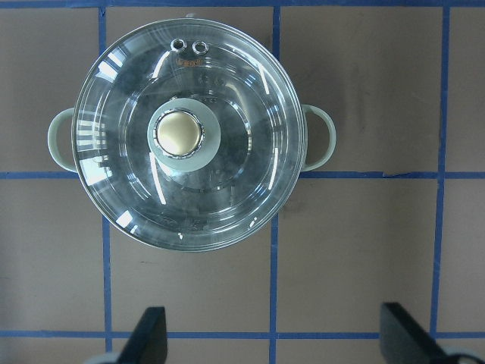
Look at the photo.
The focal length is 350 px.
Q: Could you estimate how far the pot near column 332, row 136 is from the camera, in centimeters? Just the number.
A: 36.6
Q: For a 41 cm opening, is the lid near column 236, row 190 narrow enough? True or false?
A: True
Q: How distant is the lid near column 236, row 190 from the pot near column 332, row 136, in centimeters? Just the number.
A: 13.5
